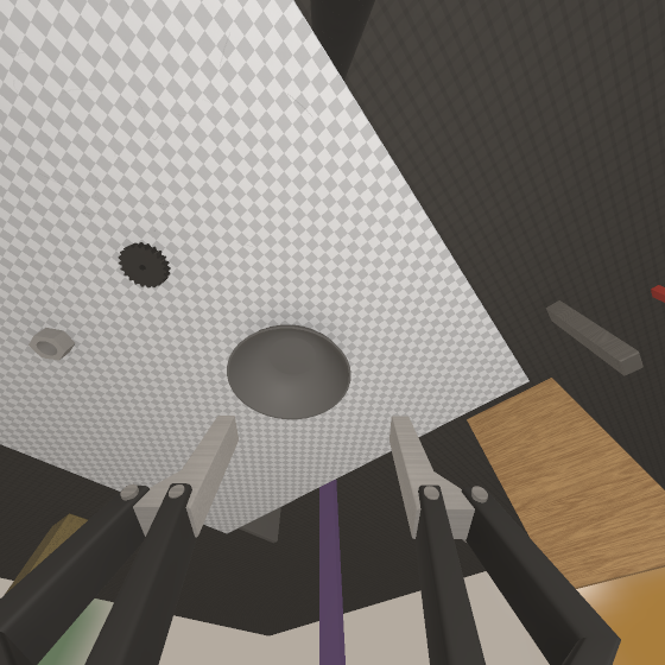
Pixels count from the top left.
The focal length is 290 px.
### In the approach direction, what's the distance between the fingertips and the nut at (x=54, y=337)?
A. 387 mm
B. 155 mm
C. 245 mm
C. 245 mm

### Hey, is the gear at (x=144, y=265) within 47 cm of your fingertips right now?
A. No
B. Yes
B. Yes

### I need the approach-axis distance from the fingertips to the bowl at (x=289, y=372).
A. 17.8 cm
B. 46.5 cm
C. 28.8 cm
C. 28.8 cm

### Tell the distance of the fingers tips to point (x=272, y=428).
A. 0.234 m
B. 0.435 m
B. 0.435 m

